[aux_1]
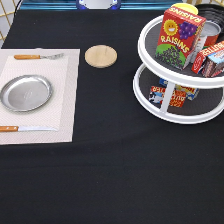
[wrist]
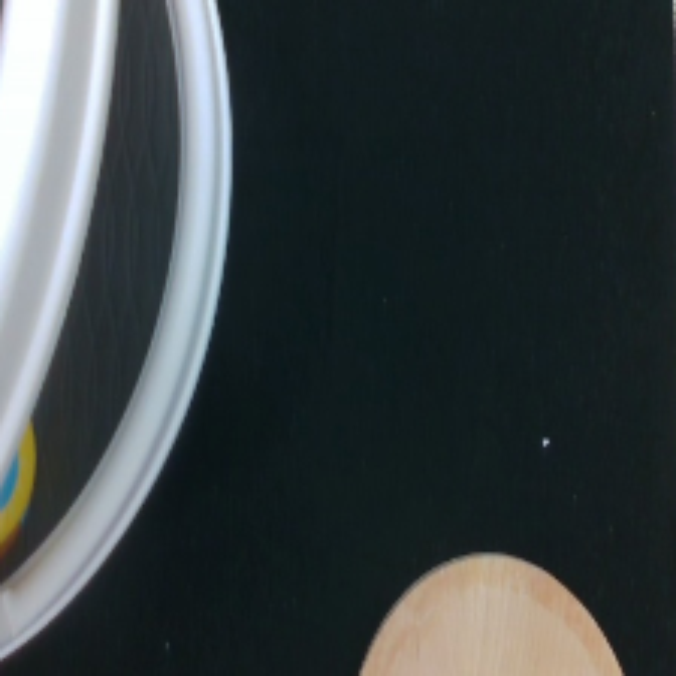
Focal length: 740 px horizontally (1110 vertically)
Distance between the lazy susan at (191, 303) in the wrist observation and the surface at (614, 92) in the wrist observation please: 7.5 inches
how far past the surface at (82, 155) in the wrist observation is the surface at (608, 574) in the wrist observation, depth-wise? 6.3 inches
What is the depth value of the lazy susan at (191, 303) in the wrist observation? 12.1 inches
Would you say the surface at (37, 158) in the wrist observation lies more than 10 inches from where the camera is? Nope
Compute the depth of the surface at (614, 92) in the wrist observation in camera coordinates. 12.8 inches
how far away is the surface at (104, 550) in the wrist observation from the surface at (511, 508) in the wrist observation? 6.7 inches
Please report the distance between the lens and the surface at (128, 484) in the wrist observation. 12.0 inches
